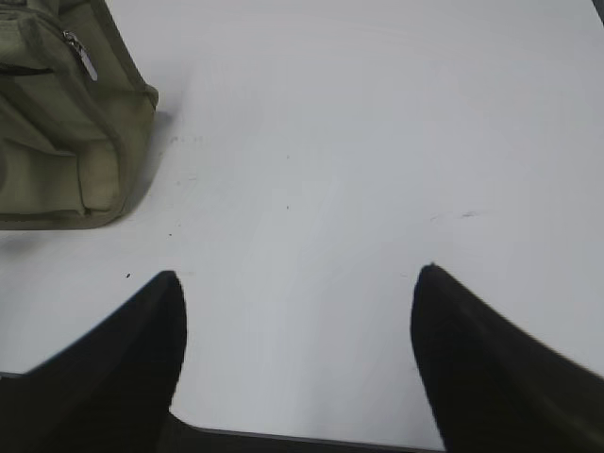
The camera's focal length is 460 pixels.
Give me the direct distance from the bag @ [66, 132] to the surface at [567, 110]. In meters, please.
0.452 meters

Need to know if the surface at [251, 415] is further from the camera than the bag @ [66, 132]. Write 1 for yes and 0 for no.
0

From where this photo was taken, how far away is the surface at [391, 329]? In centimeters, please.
34.5 centimeters

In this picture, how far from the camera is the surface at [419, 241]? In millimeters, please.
384 millimeters

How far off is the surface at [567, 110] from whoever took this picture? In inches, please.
17.8 inches

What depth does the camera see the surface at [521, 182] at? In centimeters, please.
41.0 centimeters

